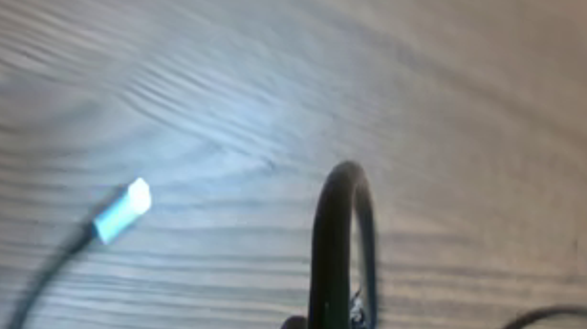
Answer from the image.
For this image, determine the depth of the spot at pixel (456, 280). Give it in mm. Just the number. 371
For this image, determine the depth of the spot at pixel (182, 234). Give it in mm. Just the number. 306
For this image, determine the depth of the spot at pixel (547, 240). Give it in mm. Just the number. 399
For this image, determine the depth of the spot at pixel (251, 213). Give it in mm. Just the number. 319
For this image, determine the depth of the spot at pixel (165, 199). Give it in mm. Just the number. 302
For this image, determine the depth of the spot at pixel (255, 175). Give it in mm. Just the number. 319
